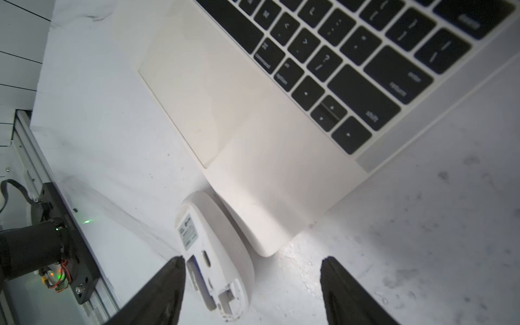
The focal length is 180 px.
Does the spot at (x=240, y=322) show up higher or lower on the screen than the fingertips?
Lower.
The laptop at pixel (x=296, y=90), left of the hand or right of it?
Right.
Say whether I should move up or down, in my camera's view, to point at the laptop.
Up.
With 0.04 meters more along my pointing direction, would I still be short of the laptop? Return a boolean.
True
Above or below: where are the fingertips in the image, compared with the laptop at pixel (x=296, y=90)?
Below.
